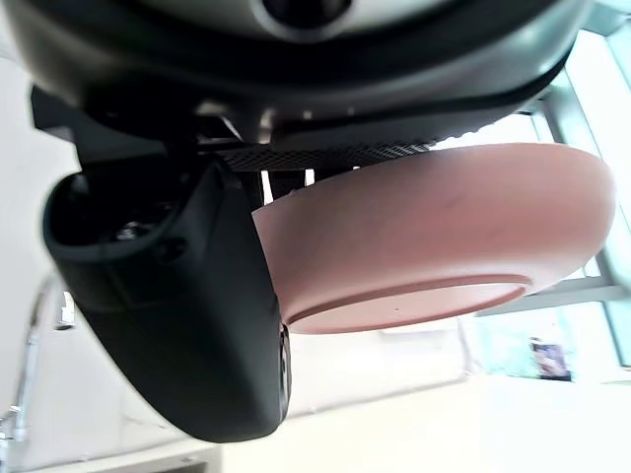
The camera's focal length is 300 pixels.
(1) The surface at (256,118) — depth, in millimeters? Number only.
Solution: 51
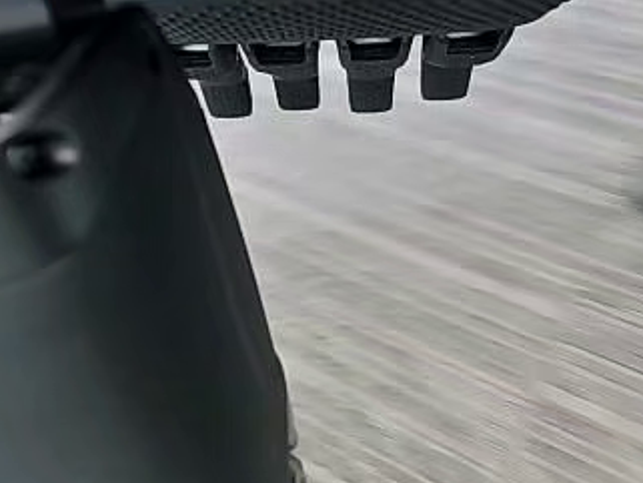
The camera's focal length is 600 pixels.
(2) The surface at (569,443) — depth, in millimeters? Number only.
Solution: 581
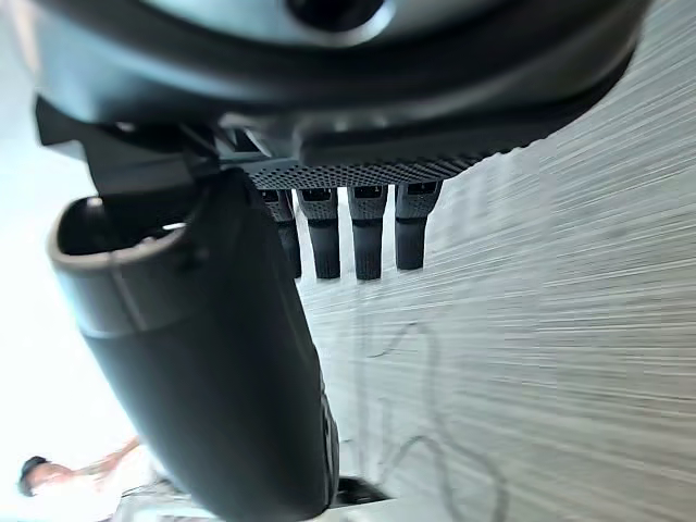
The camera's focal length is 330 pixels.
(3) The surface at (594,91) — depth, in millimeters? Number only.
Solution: 51
